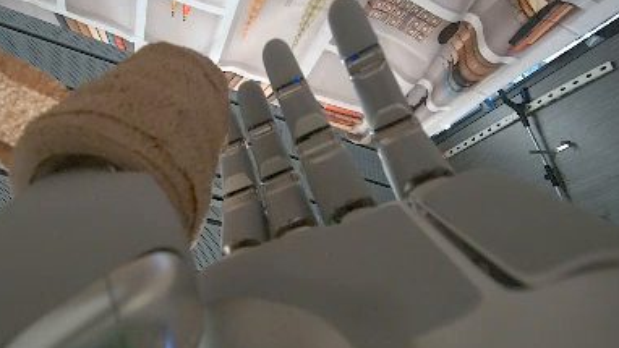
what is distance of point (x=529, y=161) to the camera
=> 1.75 meters
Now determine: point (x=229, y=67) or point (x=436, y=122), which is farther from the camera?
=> point (x=436, y=122)
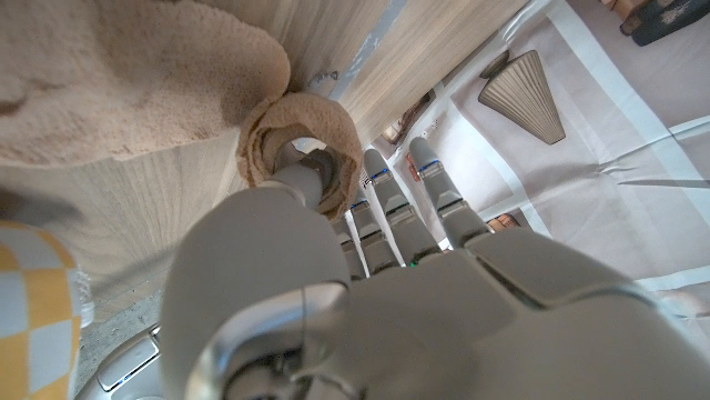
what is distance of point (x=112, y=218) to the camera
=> 0.16 meters
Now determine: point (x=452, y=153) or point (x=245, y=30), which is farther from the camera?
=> point (x=452, y=153)
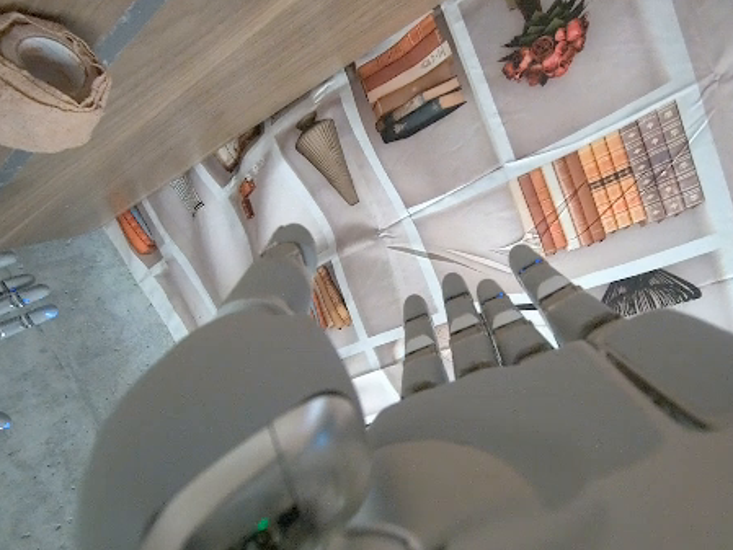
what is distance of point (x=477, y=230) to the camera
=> 0.48 meters
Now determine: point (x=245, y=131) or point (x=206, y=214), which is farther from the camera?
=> point (x=206, y=214)
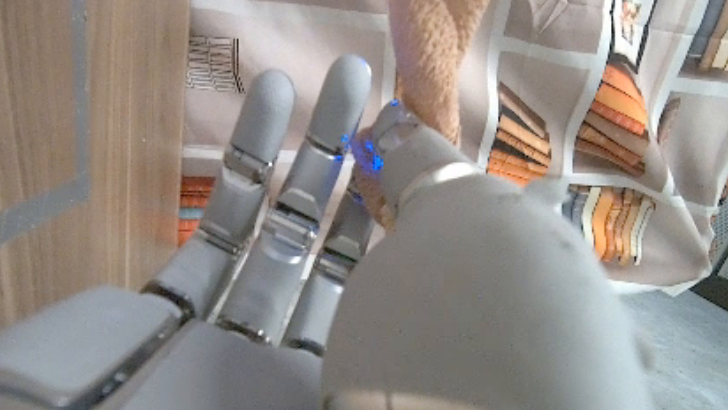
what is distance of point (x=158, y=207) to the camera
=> 0.47 meters
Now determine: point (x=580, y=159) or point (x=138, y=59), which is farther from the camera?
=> point (x=580, y=159)
